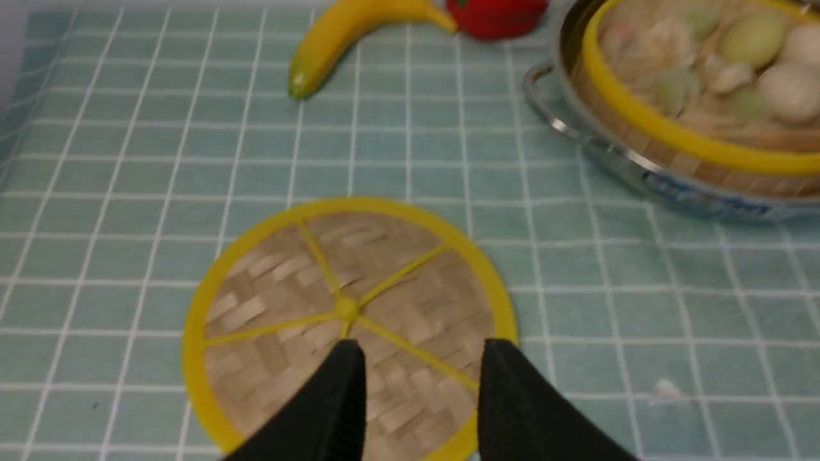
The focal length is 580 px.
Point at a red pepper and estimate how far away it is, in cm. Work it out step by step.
Pixel: (496, 20)
Edges: (454, 20), (540, 20)
Size in pixels = 540 - 454 = 86 px
Physical size ~ 8.1 cm
Distance = focal length * physical size / size in pixels = 580 * 8.1 / 86 = 54.6 cm
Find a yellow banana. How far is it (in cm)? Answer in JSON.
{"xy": [340, 27], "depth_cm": 52.7}
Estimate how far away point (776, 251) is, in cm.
43.6
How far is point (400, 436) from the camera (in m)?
0.34
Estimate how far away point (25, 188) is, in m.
0.46
